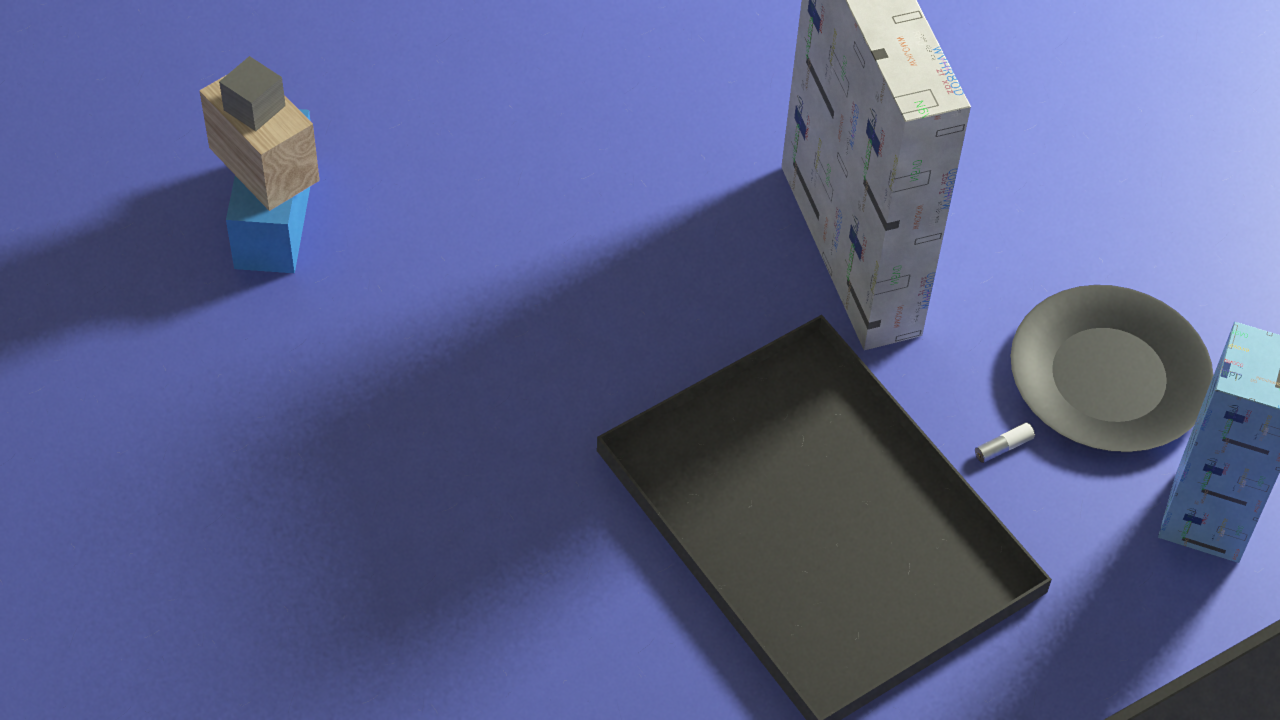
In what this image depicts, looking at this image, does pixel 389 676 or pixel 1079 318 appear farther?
pixel 1079 318

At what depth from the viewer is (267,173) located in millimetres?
2059

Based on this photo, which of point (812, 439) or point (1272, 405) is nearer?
point (1272, 405)

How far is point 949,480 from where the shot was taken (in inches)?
80.39

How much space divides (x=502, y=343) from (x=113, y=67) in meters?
0.467

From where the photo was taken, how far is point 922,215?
6.498 ft

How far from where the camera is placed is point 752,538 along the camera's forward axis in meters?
2.005

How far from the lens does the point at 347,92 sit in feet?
7.423

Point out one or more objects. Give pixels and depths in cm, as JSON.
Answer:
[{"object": "battery", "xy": [1004, 443], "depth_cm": 205.2}, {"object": "plate", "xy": [1111, 367], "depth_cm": 211.0}]

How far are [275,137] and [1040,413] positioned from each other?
0.666m

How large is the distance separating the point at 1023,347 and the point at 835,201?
0.657 ft

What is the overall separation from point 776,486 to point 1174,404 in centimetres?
34.3

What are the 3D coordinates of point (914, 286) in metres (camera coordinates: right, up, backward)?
(0.225, 0.060, -2.060)

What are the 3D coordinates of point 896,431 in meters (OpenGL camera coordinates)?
(0.211, -0.059, -2.068)

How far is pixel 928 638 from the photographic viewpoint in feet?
6.425

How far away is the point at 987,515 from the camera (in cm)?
201.2

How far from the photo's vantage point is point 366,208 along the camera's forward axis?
218.8 centimetres

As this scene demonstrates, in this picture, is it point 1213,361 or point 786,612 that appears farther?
point 1213,361
